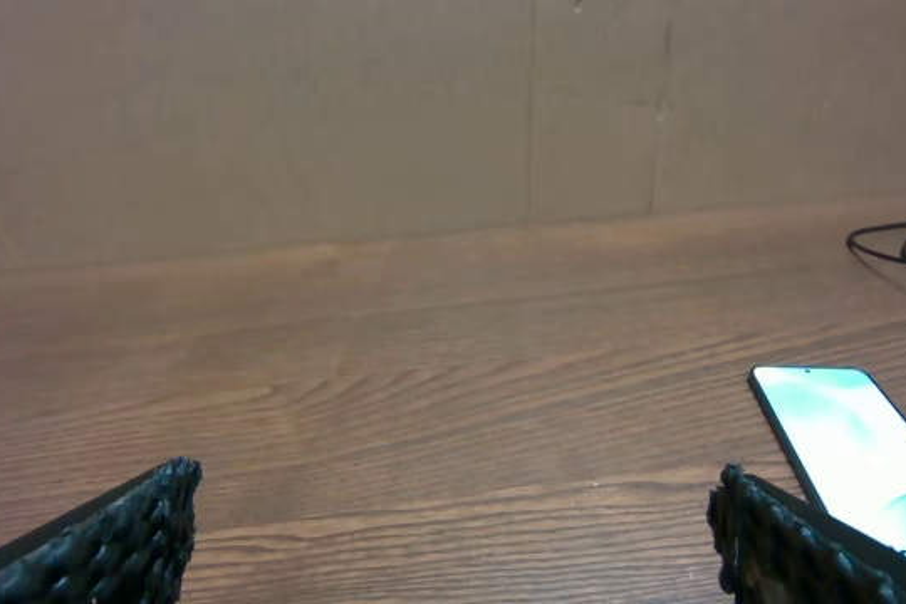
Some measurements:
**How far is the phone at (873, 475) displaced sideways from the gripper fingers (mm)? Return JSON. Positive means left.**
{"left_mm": -221}

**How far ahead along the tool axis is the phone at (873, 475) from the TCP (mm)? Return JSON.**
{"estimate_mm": 150}

